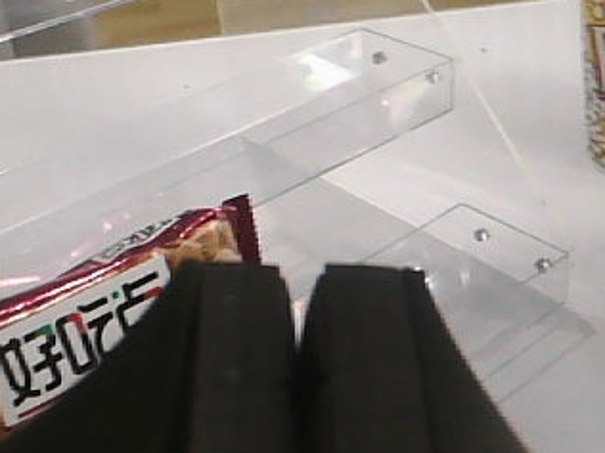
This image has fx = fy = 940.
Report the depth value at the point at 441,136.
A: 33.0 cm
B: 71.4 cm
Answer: B
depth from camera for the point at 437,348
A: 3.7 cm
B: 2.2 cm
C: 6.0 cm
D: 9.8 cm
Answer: D
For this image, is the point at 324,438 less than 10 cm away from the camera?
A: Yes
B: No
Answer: A
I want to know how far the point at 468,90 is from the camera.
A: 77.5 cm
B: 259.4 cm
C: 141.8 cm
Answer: A
